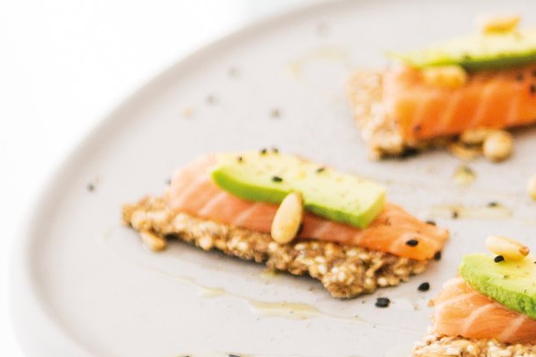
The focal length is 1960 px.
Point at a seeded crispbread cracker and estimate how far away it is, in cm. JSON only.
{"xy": [272, 253], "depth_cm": 53.4}
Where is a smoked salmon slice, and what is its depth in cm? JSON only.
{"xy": [527, 329], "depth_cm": 50.1}
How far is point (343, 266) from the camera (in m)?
0.522
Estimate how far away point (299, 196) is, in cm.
54.3
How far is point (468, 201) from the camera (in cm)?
55.7
